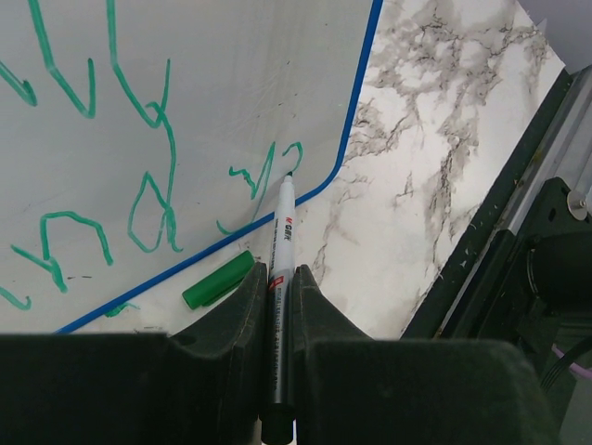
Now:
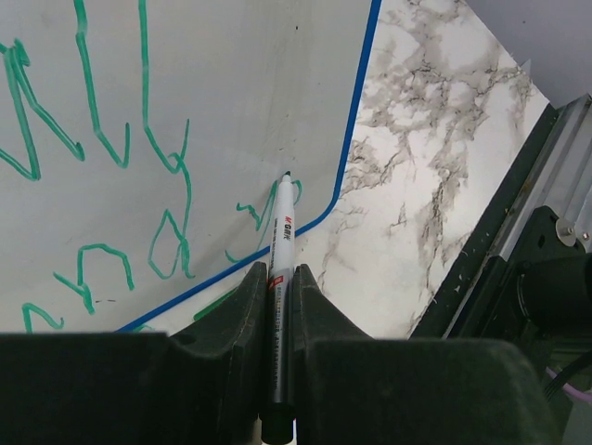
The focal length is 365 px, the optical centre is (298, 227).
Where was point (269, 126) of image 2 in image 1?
[267, 75]
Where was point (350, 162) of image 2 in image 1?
[354, 126]
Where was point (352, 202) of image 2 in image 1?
[355, 169]
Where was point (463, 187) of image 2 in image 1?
[473, 155]
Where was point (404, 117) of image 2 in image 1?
[412, 78]
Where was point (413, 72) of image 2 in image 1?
[423, 28]
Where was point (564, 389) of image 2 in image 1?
[571, 368]
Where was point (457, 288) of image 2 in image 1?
[463, 263]
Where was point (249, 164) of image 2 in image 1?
[243, 121]
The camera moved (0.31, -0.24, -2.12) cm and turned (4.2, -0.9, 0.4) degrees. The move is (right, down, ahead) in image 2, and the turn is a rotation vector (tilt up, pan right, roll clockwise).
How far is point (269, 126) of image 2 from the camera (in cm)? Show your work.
Same point in image 1: (267, 75)
Lens distortion: small
Corrected for the turn = (267, 75) rotated by (-4.2, 0.9, -0.4) degrees = (273, 106)
Shift in y = 106 - 126 = -20 px
Pixels from centre = 106 - 227 = -121 px
Depth = (focal length × move down - pixels from centre × move ahead) / shift = (365 × (-0.24) - (-121) × (-2.12)) / (-20) = (-87.6 - 256.52) / (-20) = -344.12 / (-20) = 17.2 cm
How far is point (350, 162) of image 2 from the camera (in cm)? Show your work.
Same point in image 1: (354, 126)
Lens distortion: small
Corrected for the turn = (354, 126) rotated by (-4.2, 0.9, -0.4) degrees = (358, 154)
Shift in x = 358 - 350 = 8 px, too small to triangulate
Depth by eye ≈ 28.8 cm
